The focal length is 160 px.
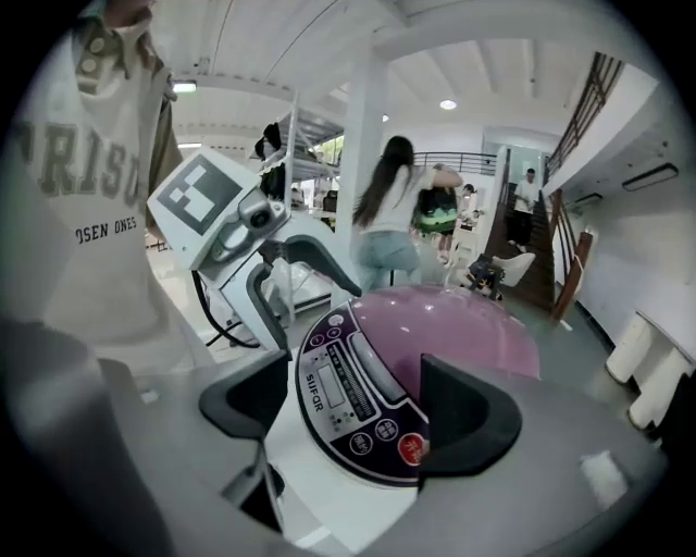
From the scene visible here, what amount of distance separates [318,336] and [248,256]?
113 millimetres

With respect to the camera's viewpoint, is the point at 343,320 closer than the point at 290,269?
Yes

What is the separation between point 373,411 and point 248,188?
203 millimetres

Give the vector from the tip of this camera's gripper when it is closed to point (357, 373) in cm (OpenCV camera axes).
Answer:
(1.1, 3.5, 2.5)

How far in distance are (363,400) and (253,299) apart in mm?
126

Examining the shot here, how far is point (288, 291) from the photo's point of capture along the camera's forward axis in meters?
1.39

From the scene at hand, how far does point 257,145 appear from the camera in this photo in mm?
1278

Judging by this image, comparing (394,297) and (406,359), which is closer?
(406,359)

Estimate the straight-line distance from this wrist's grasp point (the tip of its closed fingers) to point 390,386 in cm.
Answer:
5.5

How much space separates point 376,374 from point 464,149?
7.38 m

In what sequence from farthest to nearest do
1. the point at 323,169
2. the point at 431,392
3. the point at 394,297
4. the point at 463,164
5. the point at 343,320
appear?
the point at 463,164 → the point at 323,169 → the point at 394,297 → the point at 343,320 → the point at 431,392

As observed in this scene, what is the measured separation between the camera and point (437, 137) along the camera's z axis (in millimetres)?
4672

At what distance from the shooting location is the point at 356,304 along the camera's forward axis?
228mm

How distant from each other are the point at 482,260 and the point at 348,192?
1292mm

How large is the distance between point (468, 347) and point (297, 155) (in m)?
1.77

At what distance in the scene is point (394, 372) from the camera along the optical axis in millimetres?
127

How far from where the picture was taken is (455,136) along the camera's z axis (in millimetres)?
4317

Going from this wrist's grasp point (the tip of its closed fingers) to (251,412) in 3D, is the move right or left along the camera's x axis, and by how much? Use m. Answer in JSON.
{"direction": "left", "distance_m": 0.039}

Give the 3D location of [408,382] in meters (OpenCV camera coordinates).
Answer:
(0.046, 0.090, 0.117)

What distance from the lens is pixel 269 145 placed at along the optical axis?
1270 millimetres

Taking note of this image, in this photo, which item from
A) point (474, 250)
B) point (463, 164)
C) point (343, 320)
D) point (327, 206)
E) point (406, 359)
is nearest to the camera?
point (406, 359)

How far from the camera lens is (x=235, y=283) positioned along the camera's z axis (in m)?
0.13

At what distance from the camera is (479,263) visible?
115.2 centimetres

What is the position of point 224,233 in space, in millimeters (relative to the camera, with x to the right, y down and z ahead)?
(-108, -34, 116)

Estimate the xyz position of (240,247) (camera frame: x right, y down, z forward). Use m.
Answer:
(-0.097, -0.023, 0.125)

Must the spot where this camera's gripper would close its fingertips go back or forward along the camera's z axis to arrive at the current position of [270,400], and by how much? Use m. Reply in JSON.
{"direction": "back", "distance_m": 0.041}

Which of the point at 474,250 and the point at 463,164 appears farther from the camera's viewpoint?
the point at 463,164
